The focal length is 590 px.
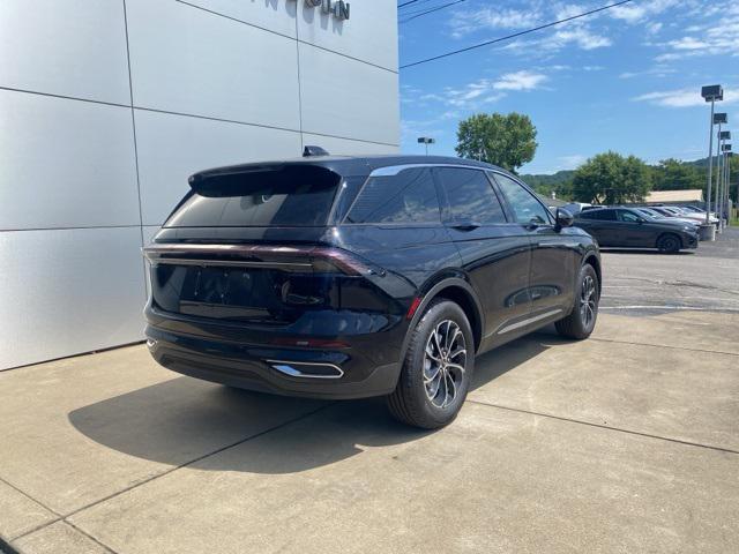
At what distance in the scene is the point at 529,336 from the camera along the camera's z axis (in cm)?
652

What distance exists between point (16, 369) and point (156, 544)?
3847mm

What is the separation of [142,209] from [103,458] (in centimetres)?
365

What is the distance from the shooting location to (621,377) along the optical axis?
16.0ft

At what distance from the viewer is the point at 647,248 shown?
19.4 metres

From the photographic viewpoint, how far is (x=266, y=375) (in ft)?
10.7

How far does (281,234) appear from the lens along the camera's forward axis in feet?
10.8

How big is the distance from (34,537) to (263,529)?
41.3 inches

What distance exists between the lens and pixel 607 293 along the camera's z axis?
385 inches

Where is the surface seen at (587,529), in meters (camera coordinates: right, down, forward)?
(0.98, 1.14, 2.68)

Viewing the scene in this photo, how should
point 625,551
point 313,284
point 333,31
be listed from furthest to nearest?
point 333,31 > point 313,284 > point 625,551

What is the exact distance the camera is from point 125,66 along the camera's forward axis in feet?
20.7

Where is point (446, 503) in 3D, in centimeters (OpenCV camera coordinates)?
(38, 112, 292)

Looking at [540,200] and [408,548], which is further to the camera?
[540,200]

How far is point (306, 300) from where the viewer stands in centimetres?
320

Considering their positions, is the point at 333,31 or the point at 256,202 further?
the point at 333,31

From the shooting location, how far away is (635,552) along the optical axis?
8.19 feet

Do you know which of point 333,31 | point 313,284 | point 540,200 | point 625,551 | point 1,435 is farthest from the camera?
point 333,31

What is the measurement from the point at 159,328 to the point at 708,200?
3495cm

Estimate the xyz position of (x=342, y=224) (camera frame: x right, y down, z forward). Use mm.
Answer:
(-152, -294, 3318)

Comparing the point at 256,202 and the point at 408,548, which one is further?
the point at 256,202

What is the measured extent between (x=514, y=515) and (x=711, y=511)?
93cm

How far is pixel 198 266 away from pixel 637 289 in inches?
348
